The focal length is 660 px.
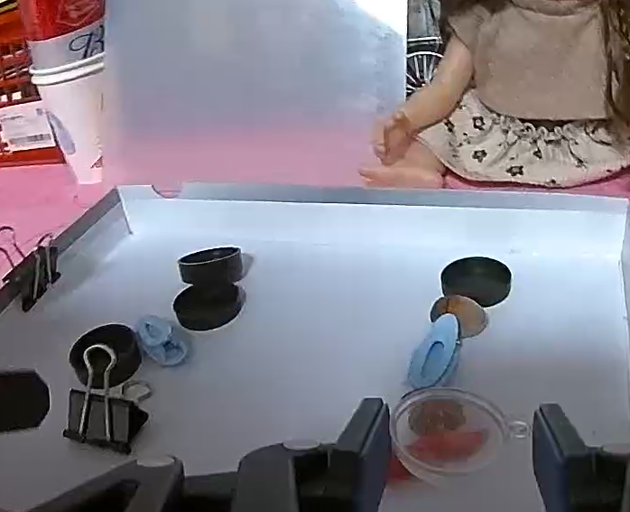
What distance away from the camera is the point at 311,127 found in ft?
1.484

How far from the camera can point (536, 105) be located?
0.397 m

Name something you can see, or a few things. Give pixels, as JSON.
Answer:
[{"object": "clear round capsule", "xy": [450, 432]}]

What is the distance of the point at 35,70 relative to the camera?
1.540 ft

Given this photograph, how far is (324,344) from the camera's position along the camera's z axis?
296mm

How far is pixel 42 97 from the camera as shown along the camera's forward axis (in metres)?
0.481

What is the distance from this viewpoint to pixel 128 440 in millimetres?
259

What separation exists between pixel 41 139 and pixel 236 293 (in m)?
0.349

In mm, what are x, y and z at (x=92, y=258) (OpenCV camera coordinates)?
(-132, 2, 383)

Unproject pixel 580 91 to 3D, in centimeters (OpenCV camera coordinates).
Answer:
(15.8, -10.1, 37.7)

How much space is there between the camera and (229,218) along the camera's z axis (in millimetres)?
385

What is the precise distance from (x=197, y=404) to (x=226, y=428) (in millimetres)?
20

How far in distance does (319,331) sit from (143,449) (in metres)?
0.096

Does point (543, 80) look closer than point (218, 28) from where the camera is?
Yes

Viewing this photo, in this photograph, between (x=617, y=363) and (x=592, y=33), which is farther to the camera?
(x=592, y=33)

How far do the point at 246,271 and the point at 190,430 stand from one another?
0.361 feet

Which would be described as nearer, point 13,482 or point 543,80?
point 13,482

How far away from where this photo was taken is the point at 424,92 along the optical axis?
1.393ft
